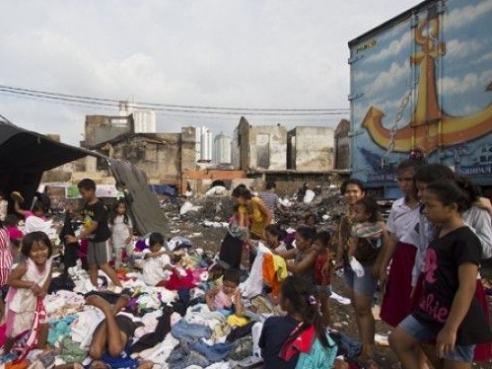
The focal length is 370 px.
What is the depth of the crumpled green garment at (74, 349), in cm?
335.2
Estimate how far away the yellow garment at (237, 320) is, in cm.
391.0
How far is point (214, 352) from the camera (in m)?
3.316
